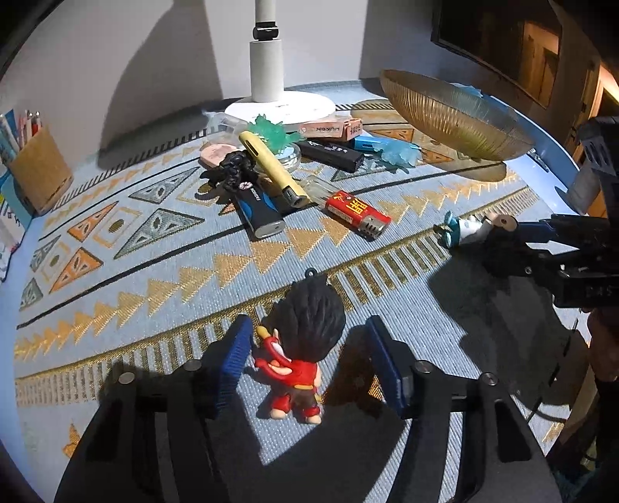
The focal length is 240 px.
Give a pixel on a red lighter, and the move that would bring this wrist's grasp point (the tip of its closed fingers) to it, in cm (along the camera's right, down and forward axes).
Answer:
[358, 213], offset (3.7, -6.6, 3.3)

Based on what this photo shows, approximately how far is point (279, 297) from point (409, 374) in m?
0.086

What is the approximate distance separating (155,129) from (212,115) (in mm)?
99

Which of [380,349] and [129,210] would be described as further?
[129,210]

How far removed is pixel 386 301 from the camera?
0.135m

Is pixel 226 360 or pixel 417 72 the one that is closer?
pixel 226 360

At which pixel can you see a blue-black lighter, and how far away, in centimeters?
(257, 217), 15.9 centimeters

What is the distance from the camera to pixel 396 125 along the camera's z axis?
295 mm

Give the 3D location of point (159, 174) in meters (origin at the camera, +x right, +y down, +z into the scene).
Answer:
(-0.161, -0.092, 0.214)

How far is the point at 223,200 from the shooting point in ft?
0.608

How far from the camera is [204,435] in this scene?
46mm

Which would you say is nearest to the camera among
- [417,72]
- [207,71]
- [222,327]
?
[222,327]

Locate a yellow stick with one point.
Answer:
(272,170)

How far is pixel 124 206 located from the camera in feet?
0.610

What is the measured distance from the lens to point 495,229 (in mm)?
134

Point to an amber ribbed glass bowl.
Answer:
(456,116)

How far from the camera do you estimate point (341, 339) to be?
0.401 ft

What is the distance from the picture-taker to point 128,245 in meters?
0.157

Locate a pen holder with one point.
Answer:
[38,174]

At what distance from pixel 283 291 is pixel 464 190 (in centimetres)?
21.8

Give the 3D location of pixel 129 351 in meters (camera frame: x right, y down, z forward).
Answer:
(-0.110, 0.058, 0.109)
